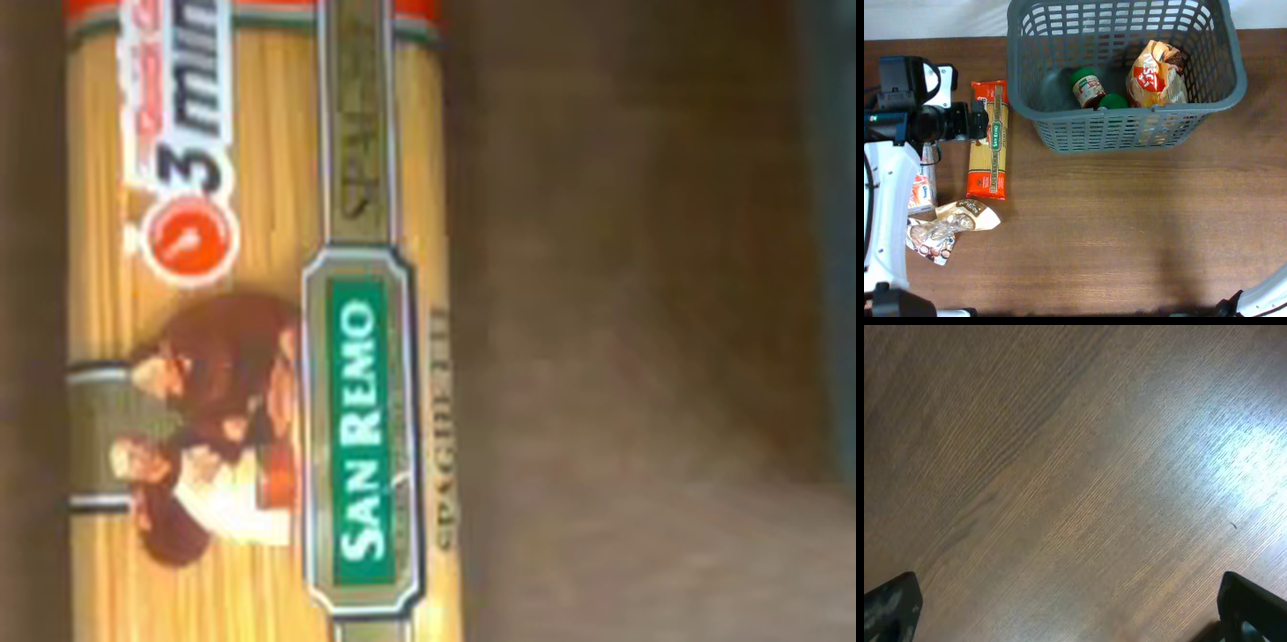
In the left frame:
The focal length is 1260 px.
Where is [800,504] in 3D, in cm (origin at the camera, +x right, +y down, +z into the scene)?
(9.3, 4.7, 31.8)

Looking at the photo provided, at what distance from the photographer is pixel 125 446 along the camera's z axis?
0.263 metres

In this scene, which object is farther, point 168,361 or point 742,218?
point 742,218

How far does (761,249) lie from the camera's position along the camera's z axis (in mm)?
328

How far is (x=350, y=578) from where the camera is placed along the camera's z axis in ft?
0.875

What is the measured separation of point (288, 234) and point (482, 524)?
0.085m

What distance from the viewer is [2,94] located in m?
0.302

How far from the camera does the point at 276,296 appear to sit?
10.73 inches

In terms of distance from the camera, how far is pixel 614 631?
304 mm

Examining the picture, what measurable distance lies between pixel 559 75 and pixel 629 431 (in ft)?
0.301

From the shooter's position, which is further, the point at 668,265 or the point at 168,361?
the point at 668,265

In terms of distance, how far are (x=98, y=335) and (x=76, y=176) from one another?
0.037 meters

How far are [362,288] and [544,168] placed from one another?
69 millimetres

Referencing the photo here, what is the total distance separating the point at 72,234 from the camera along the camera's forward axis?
10.93 inches

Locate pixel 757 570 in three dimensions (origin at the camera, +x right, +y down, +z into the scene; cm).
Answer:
(8.2, 6.2, 31.3)

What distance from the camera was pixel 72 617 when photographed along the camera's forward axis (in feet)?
0.928

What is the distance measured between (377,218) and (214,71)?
0.156 ft

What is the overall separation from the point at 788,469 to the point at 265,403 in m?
0.137

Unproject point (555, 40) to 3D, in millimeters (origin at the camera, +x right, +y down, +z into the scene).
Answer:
(32, -70, 328)

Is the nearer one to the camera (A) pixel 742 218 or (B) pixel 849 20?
(B) pixel 849 20

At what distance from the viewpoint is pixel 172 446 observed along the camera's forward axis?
0.864 ft
